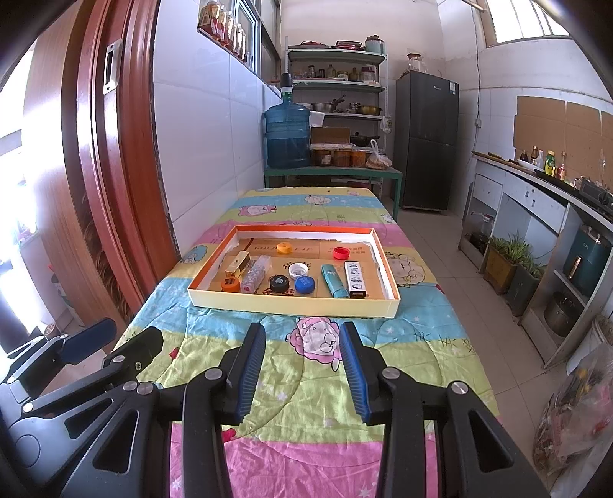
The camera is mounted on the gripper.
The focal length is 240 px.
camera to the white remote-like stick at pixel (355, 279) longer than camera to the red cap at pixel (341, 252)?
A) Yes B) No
B)
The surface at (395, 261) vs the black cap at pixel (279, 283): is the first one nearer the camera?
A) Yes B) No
B)
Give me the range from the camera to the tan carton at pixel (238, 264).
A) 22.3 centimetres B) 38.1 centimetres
B)
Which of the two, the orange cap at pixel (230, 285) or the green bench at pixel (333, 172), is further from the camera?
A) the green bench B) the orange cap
A)
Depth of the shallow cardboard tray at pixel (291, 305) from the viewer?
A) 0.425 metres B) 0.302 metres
B)
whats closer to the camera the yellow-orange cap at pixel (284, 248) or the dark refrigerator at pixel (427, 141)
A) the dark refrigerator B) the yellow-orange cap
B)
